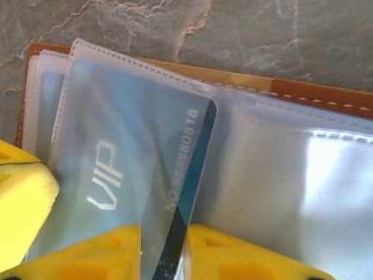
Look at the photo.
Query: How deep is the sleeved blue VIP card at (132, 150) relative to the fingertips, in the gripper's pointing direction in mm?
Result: 12 mm
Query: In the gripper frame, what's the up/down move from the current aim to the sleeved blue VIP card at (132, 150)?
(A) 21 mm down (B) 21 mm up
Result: (B) 21 mm up
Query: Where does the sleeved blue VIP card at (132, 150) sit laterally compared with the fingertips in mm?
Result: 9 mm to the left
